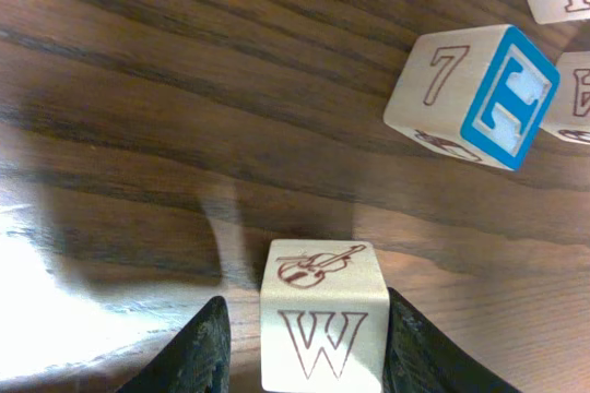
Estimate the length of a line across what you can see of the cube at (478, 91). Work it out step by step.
Physical size ≈ 4.2 cm
Endpoints: (408, 59), (541, 119)
Size in the image = √((541 − 408)² + (119 − 59)²) = 146 px
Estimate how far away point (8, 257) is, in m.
0.080
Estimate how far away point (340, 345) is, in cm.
8.6
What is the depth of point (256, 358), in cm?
12.0
